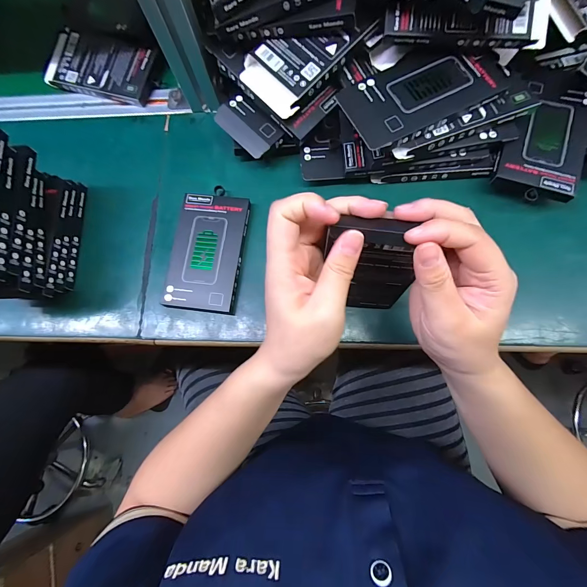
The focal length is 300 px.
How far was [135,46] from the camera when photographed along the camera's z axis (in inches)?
15.57

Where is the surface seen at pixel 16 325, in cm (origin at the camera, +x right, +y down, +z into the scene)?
(-32.3, 3.7, 34.9)

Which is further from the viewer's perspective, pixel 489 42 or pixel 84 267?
pixel 84 267

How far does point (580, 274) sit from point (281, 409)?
0.441m

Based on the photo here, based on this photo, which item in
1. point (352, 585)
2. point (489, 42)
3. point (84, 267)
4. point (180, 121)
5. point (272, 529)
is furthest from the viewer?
point (180, 121)

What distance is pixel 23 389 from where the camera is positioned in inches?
24.38

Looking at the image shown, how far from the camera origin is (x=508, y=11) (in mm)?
254

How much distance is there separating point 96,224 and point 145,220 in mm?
63

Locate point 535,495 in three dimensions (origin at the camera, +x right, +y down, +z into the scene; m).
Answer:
(0.205, 0.171, 0.254)

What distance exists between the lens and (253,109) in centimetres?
34.6

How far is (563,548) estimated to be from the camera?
0.644ft

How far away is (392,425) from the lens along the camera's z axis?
1.372 feet

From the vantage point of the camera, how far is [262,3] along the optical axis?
11.23 inches

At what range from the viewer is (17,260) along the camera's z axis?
0.283 m

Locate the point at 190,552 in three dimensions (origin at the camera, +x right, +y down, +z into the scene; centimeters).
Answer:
(-6.8, 17.0, 19.7)

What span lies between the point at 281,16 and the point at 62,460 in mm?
1206

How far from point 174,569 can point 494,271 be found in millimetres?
273

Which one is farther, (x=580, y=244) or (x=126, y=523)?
(x=580, y=244)

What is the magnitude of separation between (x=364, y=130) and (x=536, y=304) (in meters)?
0.246

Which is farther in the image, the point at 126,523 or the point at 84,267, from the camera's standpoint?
the point at 84,267

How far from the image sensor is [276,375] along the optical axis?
218 mm

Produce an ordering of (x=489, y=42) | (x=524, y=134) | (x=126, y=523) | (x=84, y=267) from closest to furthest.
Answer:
(x=126, y=523)
(x=489, y=42)
(x=524, y=134)
(x=84, y=267)

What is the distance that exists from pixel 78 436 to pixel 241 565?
1.032 meters
